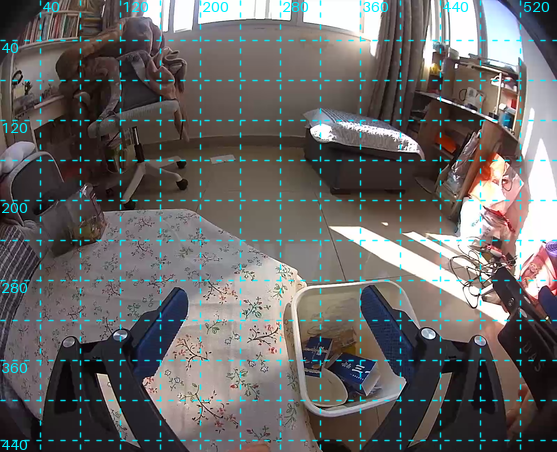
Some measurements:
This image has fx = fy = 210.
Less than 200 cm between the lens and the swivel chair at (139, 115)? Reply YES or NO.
YES.
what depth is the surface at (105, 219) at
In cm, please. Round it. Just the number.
47
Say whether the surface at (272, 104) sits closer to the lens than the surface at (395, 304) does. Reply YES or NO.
NO.
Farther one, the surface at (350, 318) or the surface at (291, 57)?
surface at (291, 57)
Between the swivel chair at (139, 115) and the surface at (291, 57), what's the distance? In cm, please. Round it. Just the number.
119
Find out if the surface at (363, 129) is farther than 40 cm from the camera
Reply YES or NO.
YES.
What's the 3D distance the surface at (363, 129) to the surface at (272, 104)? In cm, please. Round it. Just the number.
88
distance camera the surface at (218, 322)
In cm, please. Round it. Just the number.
29
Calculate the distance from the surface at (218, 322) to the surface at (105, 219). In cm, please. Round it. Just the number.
46
